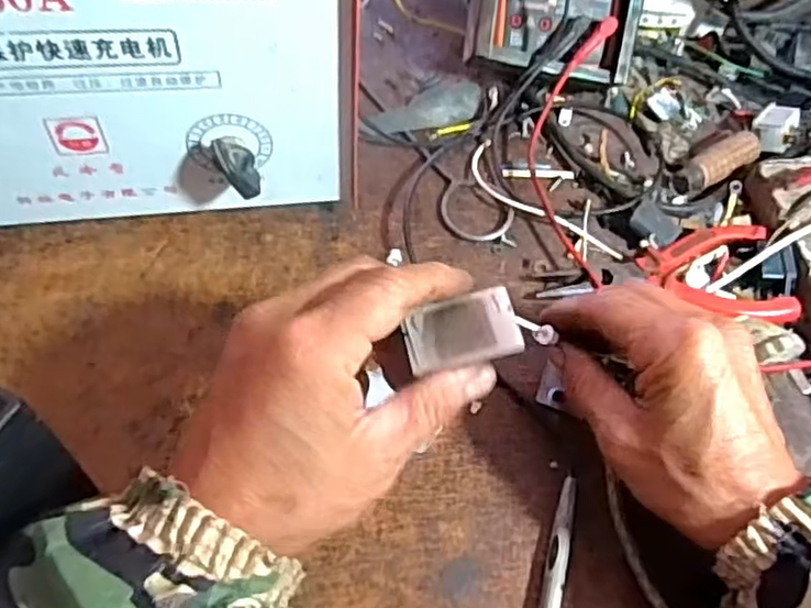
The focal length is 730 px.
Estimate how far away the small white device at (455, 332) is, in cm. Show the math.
Endpoints: (405, 349), (517, 317)
Physical span ≈ 4.8 cm
Span in the image = √((517 - 405)² + (349 - 317)²) = 116 px
Depth = focal length · physical span / span in the image = 730 · 4.8 / 116 = 30.2 cm
